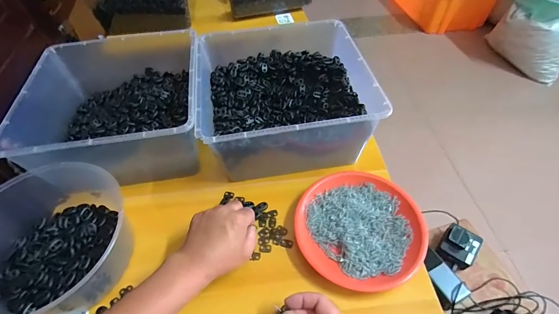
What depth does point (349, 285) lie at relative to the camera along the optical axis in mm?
426

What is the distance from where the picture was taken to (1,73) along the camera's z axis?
0.521 m

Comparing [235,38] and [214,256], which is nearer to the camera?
[214,256]

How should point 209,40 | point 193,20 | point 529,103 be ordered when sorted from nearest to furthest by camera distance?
point 209,40
point 193,20
point 529,103

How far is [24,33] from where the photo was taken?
590 millimetres

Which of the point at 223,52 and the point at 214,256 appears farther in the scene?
the point at 223,52

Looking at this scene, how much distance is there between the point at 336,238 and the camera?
0.480 m

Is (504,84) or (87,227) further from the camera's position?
(504,84)

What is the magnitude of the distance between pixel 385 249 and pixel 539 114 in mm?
1455

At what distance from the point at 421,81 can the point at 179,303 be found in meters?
1.511

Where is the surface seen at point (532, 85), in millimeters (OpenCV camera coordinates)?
(1245, -351, 1515)

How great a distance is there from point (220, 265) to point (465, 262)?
1.933 ft

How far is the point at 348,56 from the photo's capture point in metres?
0.611

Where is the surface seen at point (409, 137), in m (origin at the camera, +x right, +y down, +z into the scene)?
(0.538, -0.082, 1.273)

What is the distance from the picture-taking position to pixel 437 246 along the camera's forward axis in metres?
0.752

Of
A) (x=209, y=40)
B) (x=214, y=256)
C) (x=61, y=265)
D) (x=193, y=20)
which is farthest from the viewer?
(x=193, y=20)

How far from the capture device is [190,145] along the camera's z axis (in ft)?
1.771

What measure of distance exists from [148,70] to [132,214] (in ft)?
1.132

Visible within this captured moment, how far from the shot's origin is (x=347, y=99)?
587 millimetres

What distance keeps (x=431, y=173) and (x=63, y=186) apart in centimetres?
115.8

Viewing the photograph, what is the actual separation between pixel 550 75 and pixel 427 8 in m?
0.734

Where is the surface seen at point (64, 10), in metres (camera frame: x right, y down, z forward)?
(-1.030, -0.704, 1.478)

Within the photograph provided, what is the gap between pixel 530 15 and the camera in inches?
57.39
